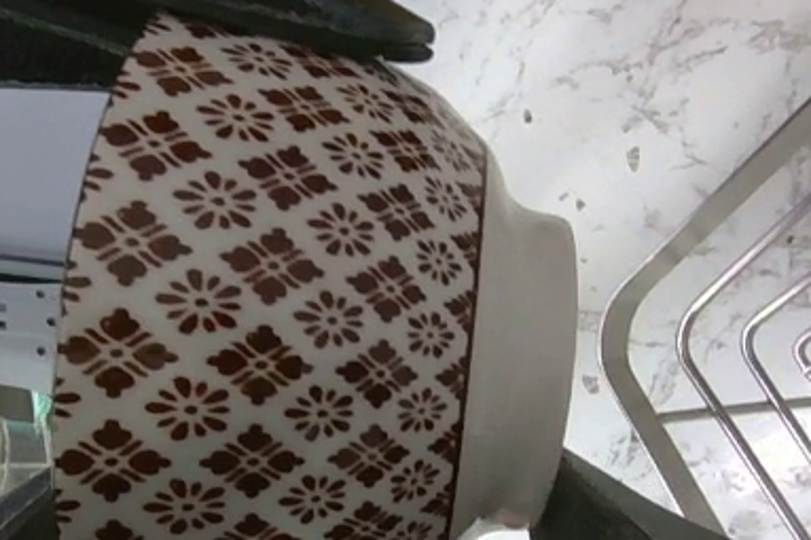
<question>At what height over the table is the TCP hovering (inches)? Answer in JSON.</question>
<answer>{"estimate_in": 9.3}</answer>
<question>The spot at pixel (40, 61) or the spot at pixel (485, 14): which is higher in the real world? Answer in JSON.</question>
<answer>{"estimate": "spot at pixel (40, 61)"}</answer>
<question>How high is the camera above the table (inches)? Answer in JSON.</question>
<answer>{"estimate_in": 12.8}</answer>
